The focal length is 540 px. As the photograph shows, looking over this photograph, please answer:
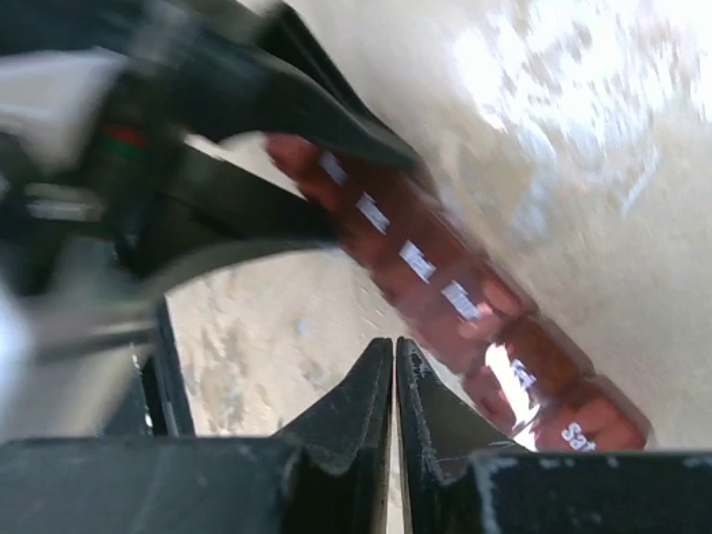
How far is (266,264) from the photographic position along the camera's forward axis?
29.4 centimetres

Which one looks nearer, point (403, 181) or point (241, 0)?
point (403, 181)

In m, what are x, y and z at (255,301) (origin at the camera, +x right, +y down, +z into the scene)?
(-0.055, 0.019, 0.300)

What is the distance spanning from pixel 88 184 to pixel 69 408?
0.053m

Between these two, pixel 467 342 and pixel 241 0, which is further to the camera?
pixel 241 0

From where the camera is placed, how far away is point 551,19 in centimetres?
19.8

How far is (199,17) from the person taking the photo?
0.119 meters

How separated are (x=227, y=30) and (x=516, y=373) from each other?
136 mm

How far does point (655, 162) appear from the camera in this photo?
6.94 inches

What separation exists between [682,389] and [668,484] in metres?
0.169

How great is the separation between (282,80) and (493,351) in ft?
0.371

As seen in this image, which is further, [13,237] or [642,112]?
[642,112]

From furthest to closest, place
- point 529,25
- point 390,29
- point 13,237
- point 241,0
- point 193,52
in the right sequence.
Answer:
1. point 241,0
2. point 390,29
3. point 529,25
4. point 193,52
5. point 13,237

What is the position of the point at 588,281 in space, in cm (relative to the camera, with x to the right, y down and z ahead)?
(8.5, 0.5, 19.1)

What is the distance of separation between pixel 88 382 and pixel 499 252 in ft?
0.504

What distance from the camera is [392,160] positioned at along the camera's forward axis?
21.0 centimetres

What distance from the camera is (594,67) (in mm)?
188

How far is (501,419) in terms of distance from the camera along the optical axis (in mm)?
187

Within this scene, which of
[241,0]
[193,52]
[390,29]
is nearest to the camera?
[193,52]

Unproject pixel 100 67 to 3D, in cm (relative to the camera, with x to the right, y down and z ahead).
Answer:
(-5.6, -4.4, 12.3)

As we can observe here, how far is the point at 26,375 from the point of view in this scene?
0.090 meters

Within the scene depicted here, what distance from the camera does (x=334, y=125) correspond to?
177mm

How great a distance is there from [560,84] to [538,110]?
12 mm
